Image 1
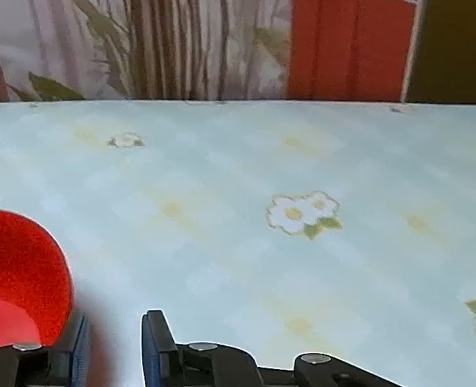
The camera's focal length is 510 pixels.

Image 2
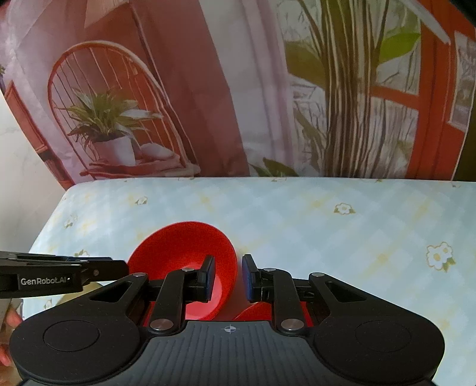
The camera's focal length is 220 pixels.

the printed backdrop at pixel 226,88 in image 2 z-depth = 12.3 in
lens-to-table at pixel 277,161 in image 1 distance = 14.4 in
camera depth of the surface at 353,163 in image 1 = 14.4 in
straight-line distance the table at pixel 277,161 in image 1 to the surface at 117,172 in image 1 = 4.4 in
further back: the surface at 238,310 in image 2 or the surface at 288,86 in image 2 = the surface at 288,86 in image 2
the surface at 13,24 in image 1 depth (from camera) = 17.8 in
